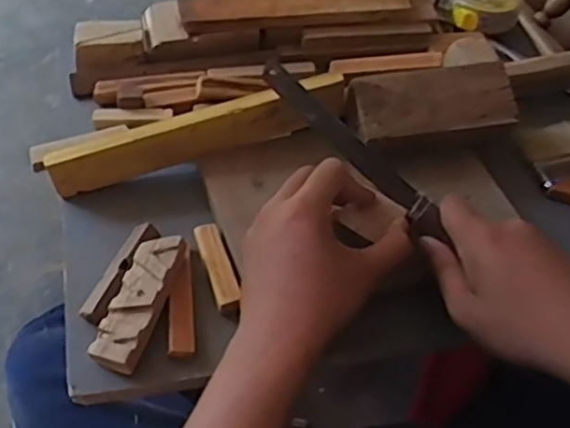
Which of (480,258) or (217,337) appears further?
(217,337)

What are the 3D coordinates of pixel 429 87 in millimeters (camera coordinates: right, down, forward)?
(114, -101, 544)

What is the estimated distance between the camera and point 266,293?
0.396 meters

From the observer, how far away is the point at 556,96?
62.8 cm

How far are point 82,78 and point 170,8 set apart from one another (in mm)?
105

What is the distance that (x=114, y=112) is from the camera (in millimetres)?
572

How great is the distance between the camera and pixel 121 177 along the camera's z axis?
1.735 ft

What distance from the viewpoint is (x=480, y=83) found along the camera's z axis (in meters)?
0.544

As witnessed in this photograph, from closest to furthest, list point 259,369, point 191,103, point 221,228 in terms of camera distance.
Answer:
point 259,369 → point 221,228 → point 191,103

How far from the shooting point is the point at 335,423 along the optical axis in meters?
0.914

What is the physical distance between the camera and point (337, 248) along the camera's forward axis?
0.418 meters

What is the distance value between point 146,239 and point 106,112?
0.153 meters

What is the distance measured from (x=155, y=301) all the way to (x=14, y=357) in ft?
1.111

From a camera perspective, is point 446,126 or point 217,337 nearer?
point 217,337

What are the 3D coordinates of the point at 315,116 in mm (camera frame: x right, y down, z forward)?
(21, -70, 482)

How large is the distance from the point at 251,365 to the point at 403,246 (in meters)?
0.127

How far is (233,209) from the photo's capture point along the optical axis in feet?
1.642

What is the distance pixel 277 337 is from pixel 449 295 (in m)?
0.117

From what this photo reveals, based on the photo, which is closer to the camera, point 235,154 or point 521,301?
point 521,301

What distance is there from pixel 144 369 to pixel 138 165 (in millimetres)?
174

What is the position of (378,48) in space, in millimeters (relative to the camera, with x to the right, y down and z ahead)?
(87, -156, 637)

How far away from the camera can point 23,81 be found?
132.8 cm

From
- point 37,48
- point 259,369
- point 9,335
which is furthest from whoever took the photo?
point 37,48
